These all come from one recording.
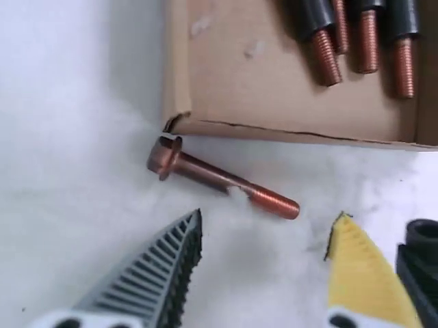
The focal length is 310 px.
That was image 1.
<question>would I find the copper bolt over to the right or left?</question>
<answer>Right</answer>
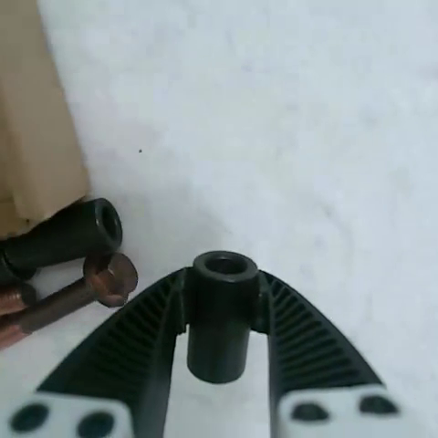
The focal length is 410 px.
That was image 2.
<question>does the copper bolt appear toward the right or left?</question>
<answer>Left</answer>
